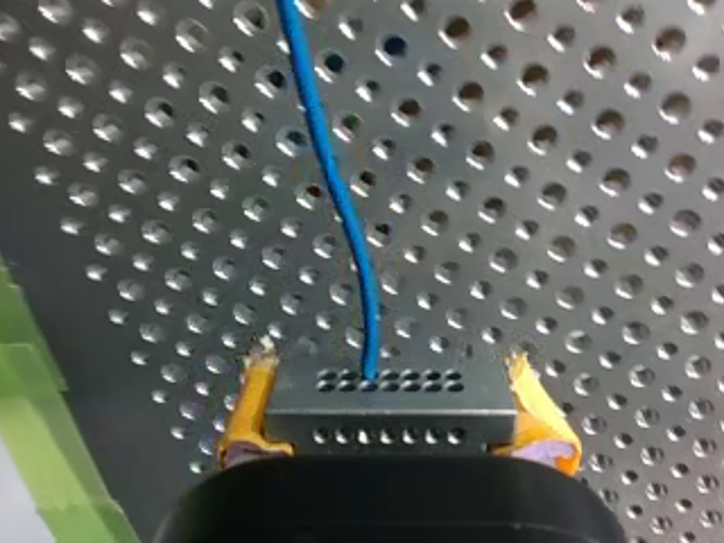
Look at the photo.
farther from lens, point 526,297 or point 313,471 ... Point 526,297.
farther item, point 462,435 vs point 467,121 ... Point 467,121.
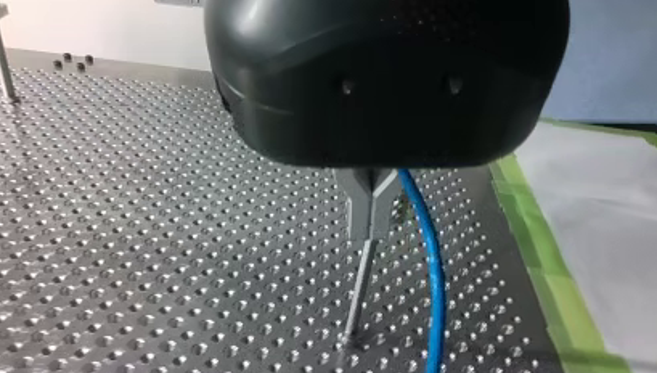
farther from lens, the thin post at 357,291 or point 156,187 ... Point 156,187.
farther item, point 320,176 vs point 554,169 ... Point 554,169.
